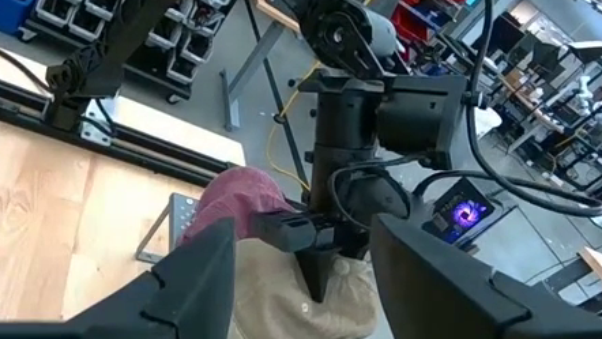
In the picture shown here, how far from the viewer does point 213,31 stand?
2.32m

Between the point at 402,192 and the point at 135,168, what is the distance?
1.730ft

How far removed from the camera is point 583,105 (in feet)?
17.25

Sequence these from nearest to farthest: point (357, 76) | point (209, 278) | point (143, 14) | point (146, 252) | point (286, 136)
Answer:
point (209, 278)
point (357, 76)
point (143, 14)
point (146, 252)
point (286, 136)

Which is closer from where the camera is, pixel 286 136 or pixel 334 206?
pixel 334 206

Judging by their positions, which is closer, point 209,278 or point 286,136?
point 209,278

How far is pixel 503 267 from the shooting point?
357.9 cm

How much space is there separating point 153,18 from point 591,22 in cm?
600.4

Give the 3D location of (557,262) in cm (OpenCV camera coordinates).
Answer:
(243.6, 88.1, 442.5)

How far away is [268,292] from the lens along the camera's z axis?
0.41 meters

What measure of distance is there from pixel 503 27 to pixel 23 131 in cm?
566.2

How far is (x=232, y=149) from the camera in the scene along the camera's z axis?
3.183 ft

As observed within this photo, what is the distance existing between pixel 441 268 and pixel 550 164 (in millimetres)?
6231

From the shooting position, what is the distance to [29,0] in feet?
6.36

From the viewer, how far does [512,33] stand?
17.233 feet

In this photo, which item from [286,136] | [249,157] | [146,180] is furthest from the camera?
[286,136]

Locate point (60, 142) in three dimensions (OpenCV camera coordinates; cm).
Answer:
(-39.7, -4.5, 68.4)

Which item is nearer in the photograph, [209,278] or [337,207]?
[209,278]

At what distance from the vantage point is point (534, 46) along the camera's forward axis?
204.39 inches

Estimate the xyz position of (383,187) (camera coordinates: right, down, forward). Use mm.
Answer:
(71, 15, 393)

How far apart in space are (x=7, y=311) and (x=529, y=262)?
426.1 centimetres

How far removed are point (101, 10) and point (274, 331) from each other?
2.11m

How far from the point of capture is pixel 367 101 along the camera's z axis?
38.9cm
